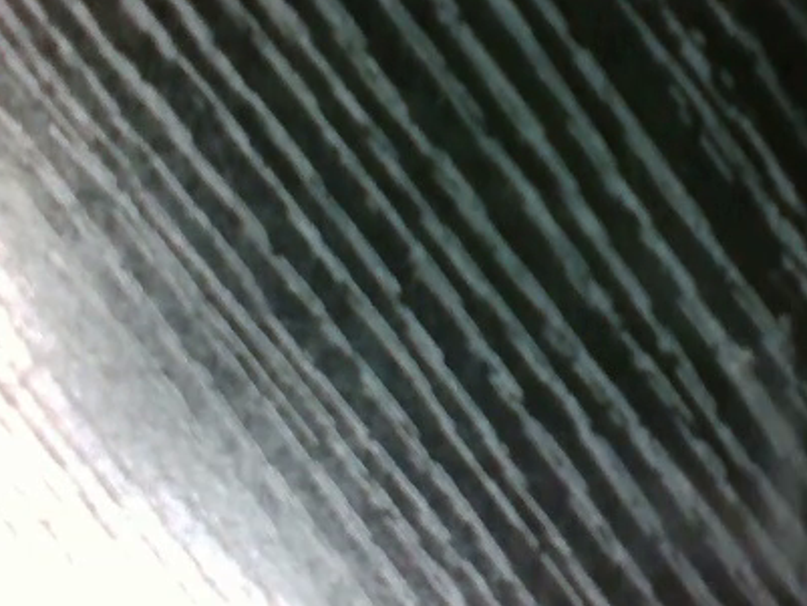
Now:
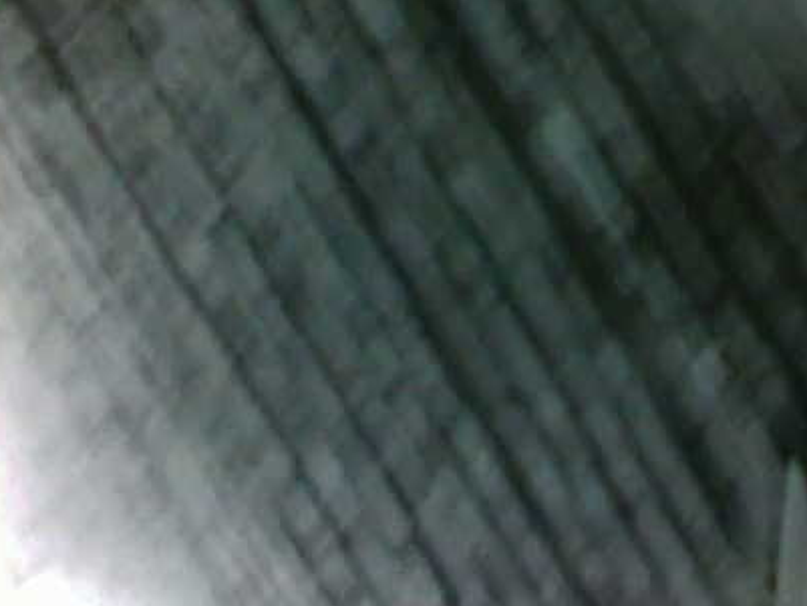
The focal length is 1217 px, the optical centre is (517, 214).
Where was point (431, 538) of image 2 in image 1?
[435, 280]
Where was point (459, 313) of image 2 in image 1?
[428, 37]
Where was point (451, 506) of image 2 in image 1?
[451, 244]
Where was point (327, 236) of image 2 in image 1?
out of view
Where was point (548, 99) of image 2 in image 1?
out of view
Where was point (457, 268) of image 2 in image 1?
out of view
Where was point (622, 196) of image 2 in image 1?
out of view
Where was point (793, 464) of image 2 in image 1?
on the gripper
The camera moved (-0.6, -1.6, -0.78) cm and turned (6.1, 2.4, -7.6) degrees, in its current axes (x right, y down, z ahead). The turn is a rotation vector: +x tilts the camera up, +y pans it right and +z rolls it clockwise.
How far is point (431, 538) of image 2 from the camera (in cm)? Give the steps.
Same point in image 1: (435, 280)
Lens distortion: small
Without the rotation = (435, 280) rotated by (-6.1, -2.4, 7.6) degrees = (366, 396)
Shift in y = 396 - 538 = -142 px
Pixels from centre = 396 - 214 = 182 px
Depth = (focal length · move down - pixels from centre · move ahead) / shift = (1217 · (-1.6) - 182 · (-0.78)) / (-142) = (-1947.2 - (-141.96)) / (-142) = -1805.24 / (-142) = 12.7 cm
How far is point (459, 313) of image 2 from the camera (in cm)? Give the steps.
Same point in image 1: (428, 37)
Lens distortion: small
Without the rotation = (428, 37) rotated by (-6.1, -2.4, 7.6) degrees = (393, 154)
Shift in y = 154 - 313 = -159 px
Pixels from centre = 154 - 214 = -60 px
Depth = (focal length · move down - pixels from centre · move ahead) / shift = (1217 · (-1.6) - (-60) · (-0.78)) / (-159) = (-1947.2 - 46.8) / (-159) = -1994 / (-159) = 12.5 cm
